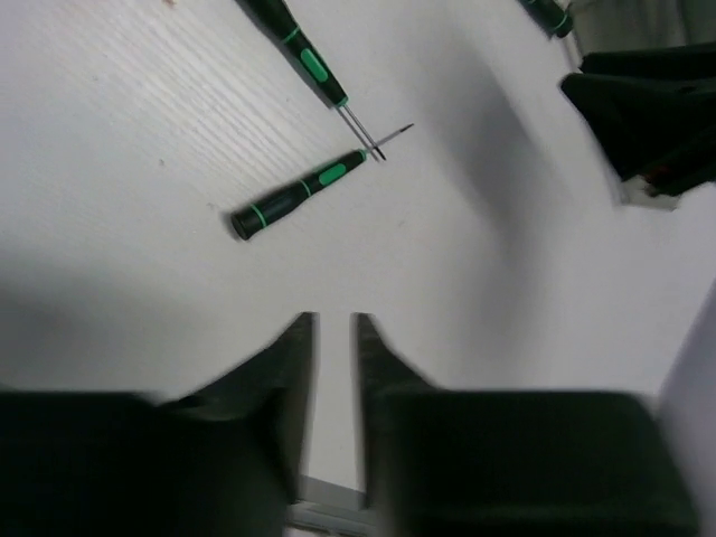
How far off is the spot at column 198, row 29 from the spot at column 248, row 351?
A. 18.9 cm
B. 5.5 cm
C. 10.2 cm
A
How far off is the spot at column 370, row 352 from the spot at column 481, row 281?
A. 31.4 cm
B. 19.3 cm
A
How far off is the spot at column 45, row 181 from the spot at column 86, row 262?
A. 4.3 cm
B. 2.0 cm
A
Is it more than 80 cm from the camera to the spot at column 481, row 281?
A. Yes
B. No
B
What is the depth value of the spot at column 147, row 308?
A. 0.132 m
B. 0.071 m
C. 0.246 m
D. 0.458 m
C
